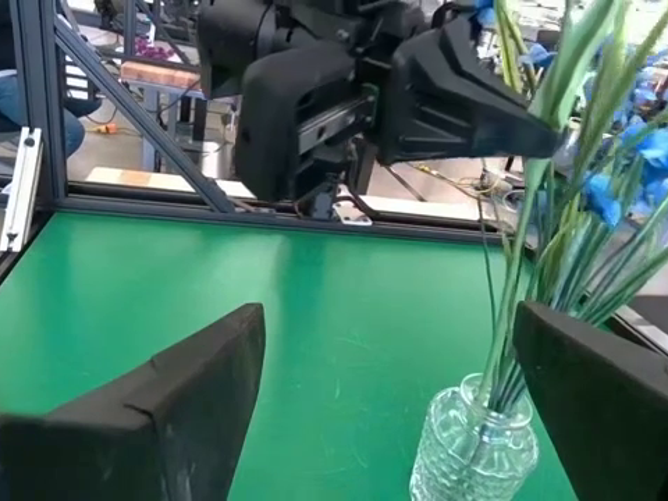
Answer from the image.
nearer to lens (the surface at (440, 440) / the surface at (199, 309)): the surface at (440, 440)
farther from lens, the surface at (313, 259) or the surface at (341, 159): the surface at (313, 259)
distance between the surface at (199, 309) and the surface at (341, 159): 32.2 cm
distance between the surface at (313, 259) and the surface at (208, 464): 53.4 cm
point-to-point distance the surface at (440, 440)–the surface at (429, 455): 2.1 cm
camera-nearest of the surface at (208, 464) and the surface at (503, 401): the surface at (208, 464)
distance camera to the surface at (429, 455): 29.3 cm
